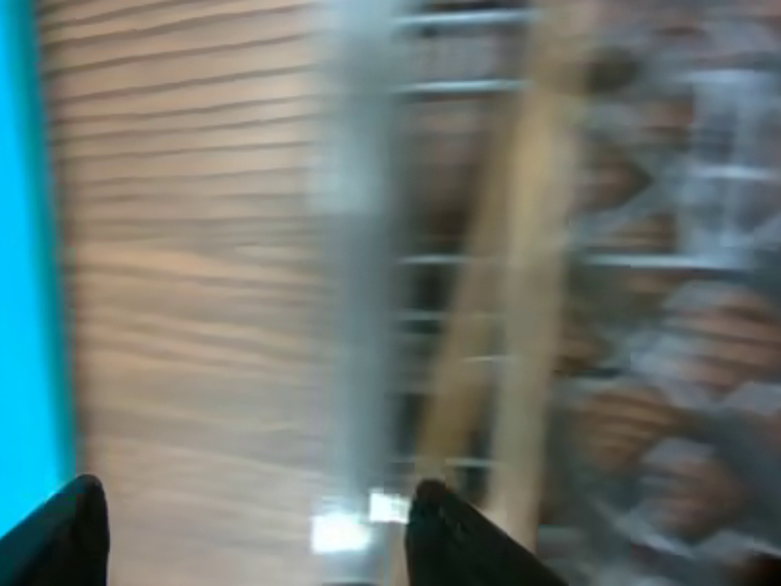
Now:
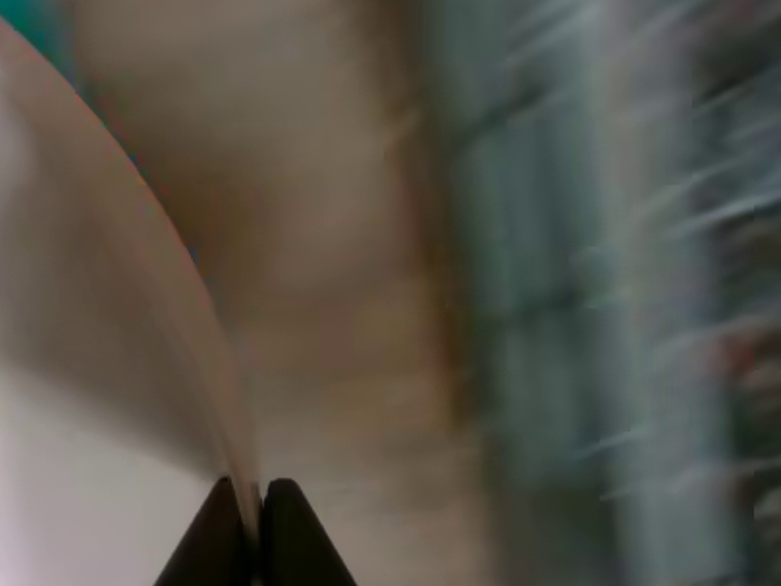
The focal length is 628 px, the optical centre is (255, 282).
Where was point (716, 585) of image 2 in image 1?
out of view
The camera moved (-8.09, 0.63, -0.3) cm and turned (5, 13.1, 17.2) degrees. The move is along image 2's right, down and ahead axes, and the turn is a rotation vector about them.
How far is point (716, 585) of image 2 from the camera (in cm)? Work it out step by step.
In image 1: out of view, so can't triangulate
Depth by eye ~ 25.5 cm
